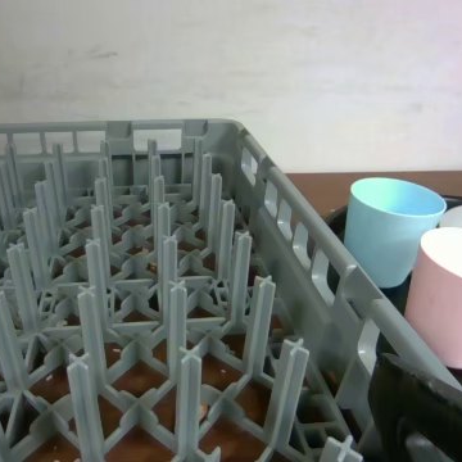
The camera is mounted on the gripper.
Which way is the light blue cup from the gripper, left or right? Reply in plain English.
Right!
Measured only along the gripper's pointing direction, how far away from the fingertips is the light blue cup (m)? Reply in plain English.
That'd be 0.248 metres.
